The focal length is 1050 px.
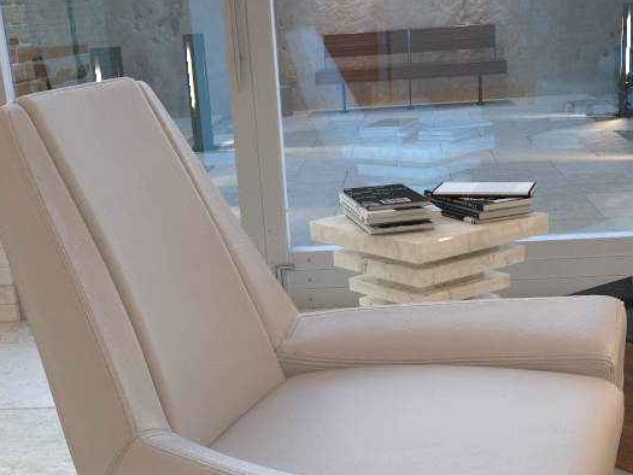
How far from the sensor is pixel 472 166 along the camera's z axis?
4.00 m

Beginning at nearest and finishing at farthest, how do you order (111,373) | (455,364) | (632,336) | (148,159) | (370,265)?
(111,373), (148,159), (455,364), (632,336), (370,265)

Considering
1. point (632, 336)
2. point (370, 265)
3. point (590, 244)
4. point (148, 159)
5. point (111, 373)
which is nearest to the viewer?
point (111, 373)

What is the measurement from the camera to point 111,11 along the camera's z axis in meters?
3.98

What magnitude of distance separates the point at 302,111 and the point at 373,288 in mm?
1111

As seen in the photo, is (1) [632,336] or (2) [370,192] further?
(2) [370,192]

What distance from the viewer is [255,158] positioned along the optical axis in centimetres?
399

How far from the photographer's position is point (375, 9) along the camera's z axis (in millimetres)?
3910

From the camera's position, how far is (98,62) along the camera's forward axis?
4023mm

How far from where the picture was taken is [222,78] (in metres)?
4.00

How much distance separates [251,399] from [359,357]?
24cm

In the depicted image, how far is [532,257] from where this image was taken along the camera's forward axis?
13.1 feet

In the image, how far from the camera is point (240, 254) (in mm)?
2029

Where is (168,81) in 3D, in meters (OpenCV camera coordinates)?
(-0.55, -0.57, 4.02)

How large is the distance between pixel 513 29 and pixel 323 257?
1.06 meters

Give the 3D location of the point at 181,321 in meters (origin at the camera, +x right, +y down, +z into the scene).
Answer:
(-0.23, 0.14, 1.80)

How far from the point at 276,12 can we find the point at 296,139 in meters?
0.45

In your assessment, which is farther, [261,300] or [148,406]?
[261,300]

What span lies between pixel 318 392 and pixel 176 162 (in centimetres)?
49

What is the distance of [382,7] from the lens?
391 cm

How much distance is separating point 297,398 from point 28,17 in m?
2.57

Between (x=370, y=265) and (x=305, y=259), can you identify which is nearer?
(x=370, y=265)

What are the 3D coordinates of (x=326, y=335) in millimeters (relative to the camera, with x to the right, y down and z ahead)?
(19, 193, 2065)
